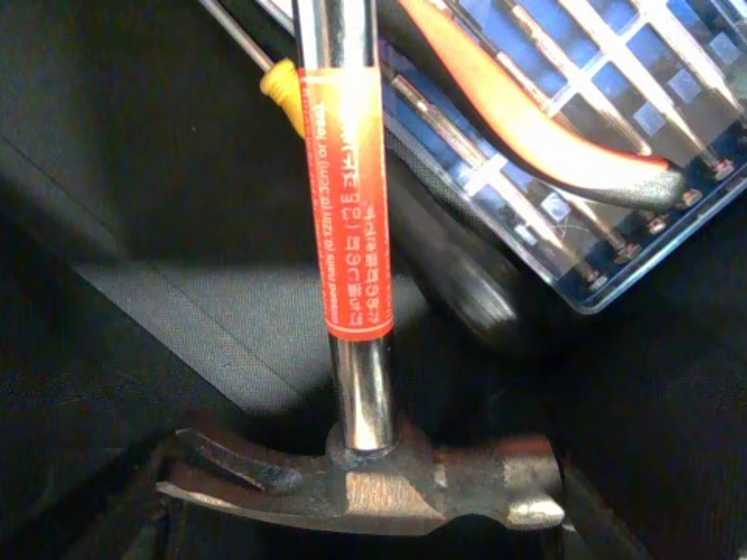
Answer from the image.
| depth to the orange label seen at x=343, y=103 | 60 millimeters |
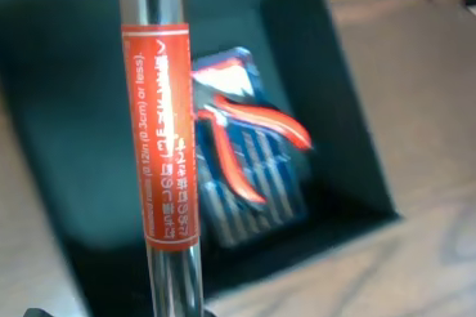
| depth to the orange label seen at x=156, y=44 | 58 millimeters |
